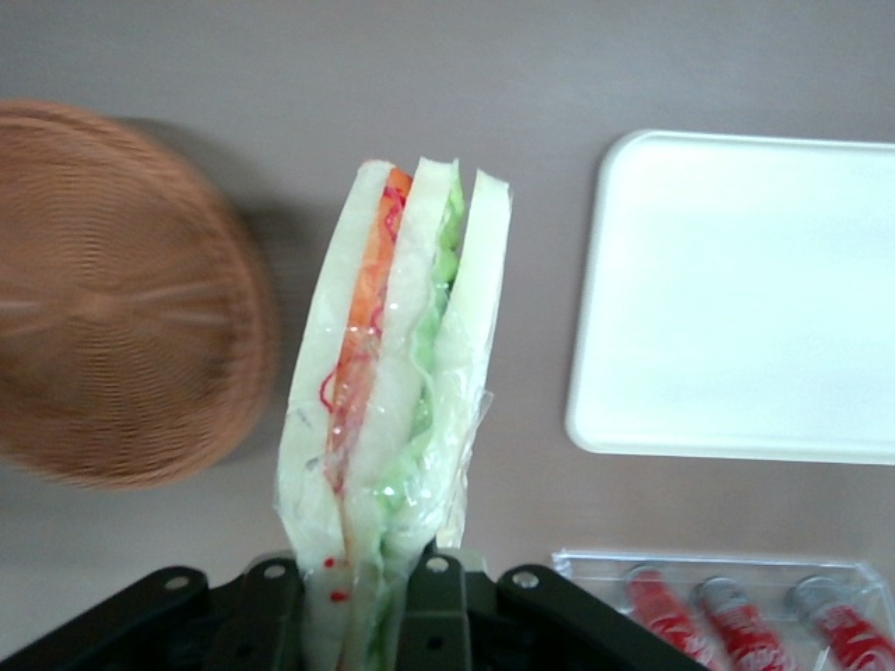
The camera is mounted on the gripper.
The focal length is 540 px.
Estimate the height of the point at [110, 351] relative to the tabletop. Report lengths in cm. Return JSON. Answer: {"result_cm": 1.6}
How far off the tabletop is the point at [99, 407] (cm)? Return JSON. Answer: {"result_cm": 1.5}
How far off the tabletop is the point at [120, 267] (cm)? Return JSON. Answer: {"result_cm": 1.6}
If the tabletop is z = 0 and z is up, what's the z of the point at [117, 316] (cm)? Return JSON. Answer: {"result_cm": 1.7}
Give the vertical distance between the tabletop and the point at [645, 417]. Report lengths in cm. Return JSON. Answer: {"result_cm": 0.0}
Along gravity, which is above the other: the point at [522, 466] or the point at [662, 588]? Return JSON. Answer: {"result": "point at [662, 588]"}
